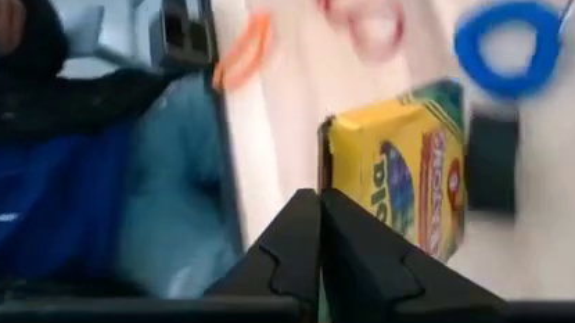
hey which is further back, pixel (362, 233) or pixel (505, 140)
pixel (505, 140)
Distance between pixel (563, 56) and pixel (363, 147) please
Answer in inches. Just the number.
5.2
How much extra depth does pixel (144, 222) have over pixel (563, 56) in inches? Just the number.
21.1
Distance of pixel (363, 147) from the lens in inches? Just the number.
4.8
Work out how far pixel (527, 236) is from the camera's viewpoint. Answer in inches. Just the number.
7.9
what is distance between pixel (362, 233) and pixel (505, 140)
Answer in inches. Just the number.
5.9
